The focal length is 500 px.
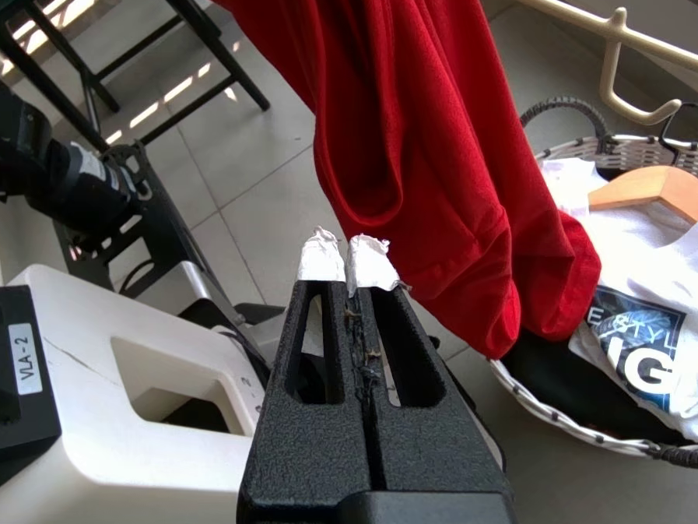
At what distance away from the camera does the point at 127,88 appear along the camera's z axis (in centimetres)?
156.2

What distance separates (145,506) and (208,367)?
151mm

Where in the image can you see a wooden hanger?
[652,185]

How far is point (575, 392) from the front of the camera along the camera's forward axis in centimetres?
57.1

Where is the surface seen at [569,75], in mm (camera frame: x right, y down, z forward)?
(457, -390, 1104)

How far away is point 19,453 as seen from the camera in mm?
207

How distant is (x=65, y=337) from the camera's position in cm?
26.0

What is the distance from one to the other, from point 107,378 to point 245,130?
1.15m

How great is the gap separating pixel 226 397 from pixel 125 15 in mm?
1422

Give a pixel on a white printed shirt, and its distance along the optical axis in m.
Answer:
(696,328), 0.532 m

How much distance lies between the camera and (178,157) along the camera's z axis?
1379 mm

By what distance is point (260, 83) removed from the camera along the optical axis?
139.0 centimetres

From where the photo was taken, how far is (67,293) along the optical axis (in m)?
0.29

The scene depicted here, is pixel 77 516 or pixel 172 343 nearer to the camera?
pixel 77 516

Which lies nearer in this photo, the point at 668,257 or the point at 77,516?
the point at 77,516

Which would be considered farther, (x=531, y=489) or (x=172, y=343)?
(x=531, y=489)

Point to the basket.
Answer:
(577, 422)

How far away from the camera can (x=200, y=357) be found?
0.40 metres

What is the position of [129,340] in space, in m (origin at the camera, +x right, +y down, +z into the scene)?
(-0.145, 0.052, 0.319)

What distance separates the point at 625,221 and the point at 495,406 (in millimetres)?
407
